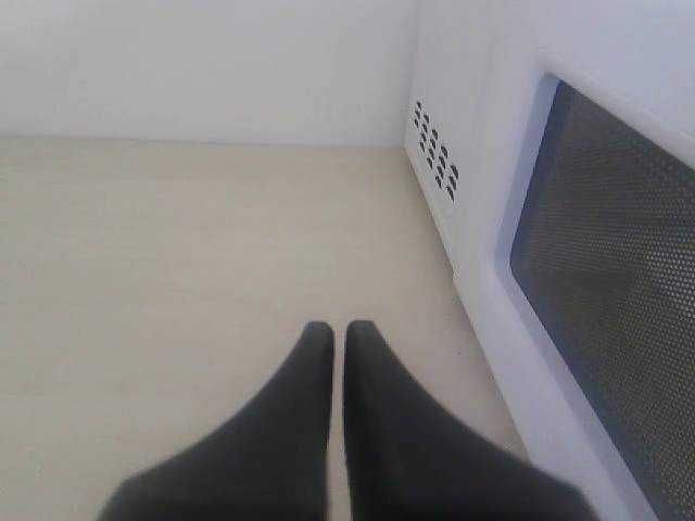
[request] How far away from the viewer does pixel [572, 426] sit?
[reply] 25.0 centimetres
[request] Tell me the distance between pixel [672, 478] and pixel [363, 347].
[reply] 16.3 centimetres
[request] Distance between pixel [315, 101] and pixel [572, 426] please
[reply] 46.5 centimetres
[request] I'm wondering how far pixel [27, 478] is from pixel [260, 327].
[reply] 16.0 centimetres
